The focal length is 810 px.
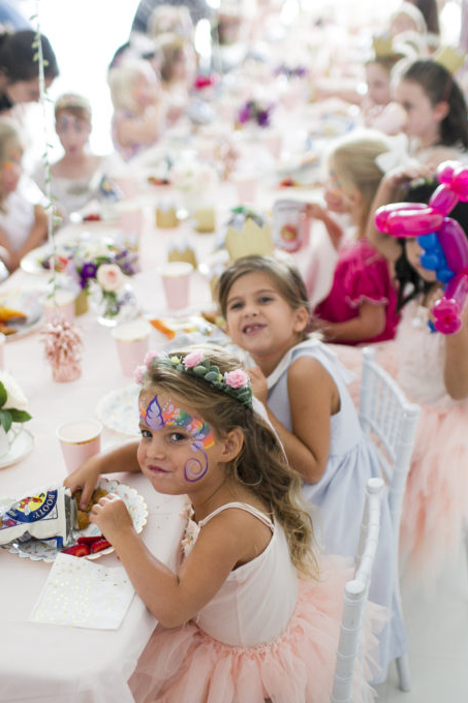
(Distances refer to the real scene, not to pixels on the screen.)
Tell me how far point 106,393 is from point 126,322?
0.33 meters

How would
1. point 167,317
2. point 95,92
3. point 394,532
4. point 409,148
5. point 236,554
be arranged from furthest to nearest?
point 95,92
point 409,148
point 167,317
point 394,532
point 236,554

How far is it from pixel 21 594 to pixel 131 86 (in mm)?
2836

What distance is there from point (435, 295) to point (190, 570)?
3.48ft

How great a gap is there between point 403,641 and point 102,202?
1.83 meters

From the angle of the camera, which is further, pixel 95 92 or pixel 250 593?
pixel 95 92

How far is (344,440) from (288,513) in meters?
0.35

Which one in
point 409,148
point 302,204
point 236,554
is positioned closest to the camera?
point 236,554

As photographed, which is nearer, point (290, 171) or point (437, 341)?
point (437, 341)

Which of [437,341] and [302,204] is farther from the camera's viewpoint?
[302,204]

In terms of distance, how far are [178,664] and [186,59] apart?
337 cm

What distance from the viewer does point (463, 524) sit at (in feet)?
7.00

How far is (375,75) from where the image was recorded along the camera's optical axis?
3.80m

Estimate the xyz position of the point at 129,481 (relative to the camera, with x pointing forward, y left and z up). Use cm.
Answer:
(154, 20, -25)

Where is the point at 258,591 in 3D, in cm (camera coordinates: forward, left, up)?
(141, -4, -42)

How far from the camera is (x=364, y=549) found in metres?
1.32

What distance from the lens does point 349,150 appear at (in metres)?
2.59

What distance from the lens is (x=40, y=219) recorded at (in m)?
3.13

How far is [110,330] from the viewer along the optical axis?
7.14 ft

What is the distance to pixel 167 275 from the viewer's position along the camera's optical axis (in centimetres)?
218

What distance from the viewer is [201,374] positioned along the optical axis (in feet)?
4.46

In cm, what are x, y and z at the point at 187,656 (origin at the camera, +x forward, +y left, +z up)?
(148, 9, -56)

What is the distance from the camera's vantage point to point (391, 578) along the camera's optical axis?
5.94 feet
